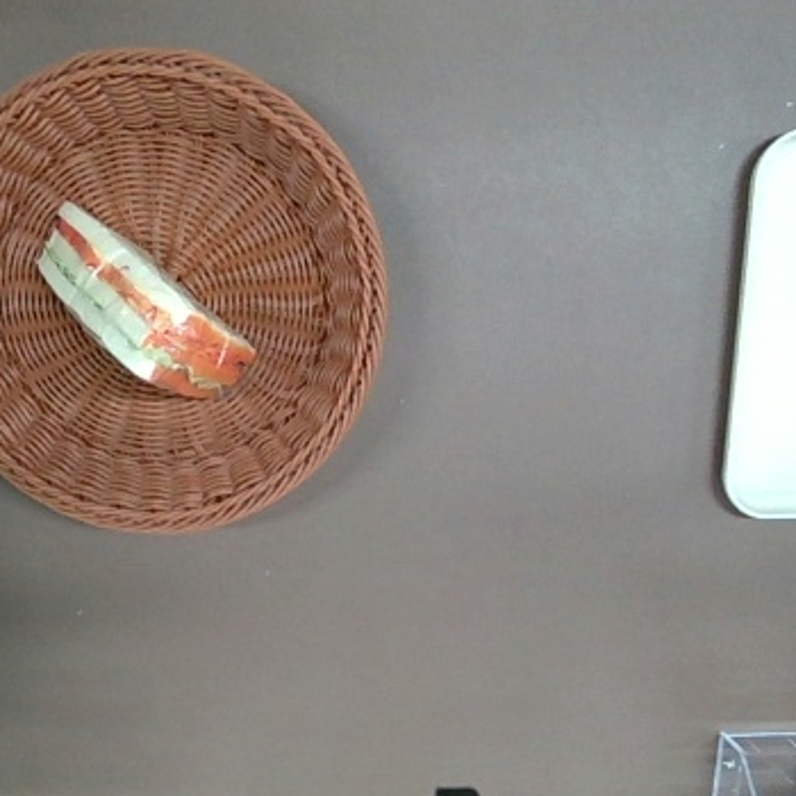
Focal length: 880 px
If the basket at x=269, y=192 and the sandwich were moved into a crowded drawer, which would need the larger clear patch, the sandwich or the basket at x=269, y=192? The basket
To tow the sandwich toward the nearer side edge of the picture, do you pull it right? No
